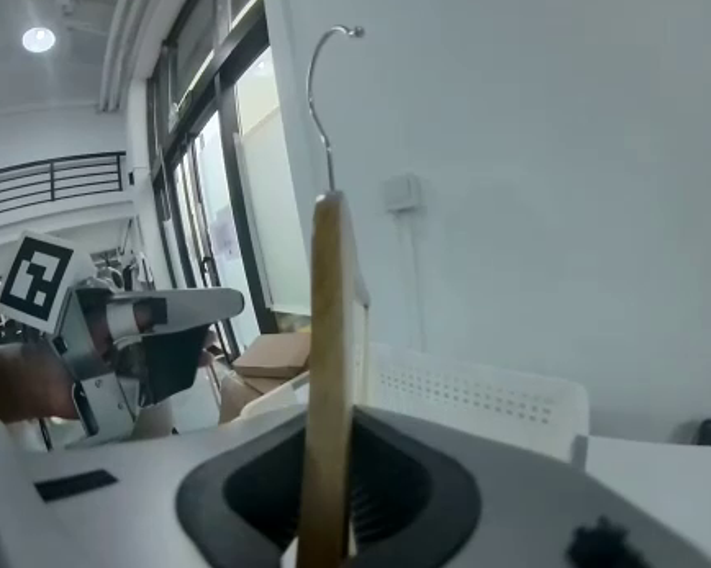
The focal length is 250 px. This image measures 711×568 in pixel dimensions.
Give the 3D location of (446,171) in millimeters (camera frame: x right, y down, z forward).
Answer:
(208, -254, 517)

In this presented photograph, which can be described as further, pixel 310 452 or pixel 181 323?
pixel 181 323

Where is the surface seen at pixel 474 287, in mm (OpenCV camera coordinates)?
(273, 8, 544)

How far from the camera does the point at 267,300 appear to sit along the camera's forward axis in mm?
1720

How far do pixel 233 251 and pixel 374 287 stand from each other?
1.51 m

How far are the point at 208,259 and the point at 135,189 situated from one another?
241.4 cm

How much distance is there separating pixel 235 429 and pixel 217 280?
2399 mm

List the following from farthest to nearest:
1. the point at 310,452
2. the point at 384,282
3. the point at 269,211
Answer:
the point at 269,211 → the point at 384,282 → the point at 310,452

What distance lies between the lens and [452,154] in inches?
19.62

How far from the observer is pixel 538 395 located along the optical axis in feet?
0.87

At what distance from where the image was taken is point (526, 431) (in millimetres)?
274

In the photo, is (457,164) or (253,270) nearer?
(457,164)

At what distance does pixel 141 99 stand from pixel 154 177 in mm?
1645

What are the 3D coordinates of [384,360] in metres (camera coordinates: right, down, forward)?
(0.052, 0.137, 0.430)

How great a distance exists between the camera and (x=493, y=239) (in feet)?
1.62

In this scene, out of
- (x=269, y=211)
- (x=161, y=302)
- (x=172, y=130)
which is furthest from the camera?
(x=172, y=130)

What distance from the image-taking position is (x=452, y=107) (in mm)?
464

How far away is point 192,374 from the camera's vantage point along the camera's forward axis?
193 millimetres

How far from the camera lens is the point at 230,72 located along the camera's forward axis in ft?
4.46

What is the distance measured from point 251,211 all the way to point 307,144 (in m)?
1.07

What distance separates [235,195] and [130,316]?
5.579 feet

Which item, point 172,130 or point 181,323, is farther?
point 172,130

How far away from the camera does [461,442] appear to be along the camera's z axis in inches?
2.79
